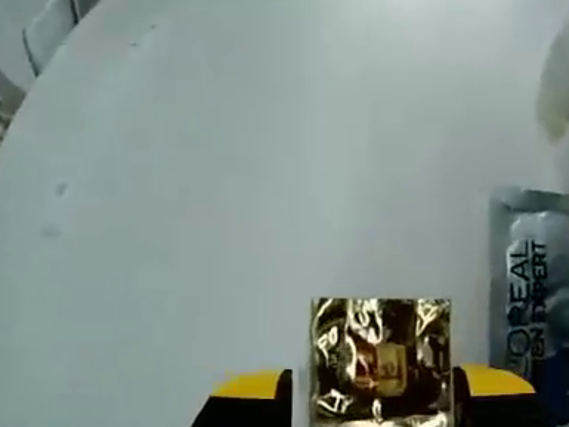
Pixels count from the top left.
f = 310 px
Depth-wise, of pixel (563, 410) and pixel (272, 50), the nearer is pixel (563, 410).
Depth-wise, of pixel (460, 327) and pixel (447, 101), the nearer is pixel (460, 327).
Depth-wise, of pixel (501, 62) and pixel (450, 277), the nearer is pixel (450, 277).
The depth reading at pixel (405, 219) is 14.0 cm.
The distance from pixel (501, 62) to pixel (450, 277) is 15.3 cm.
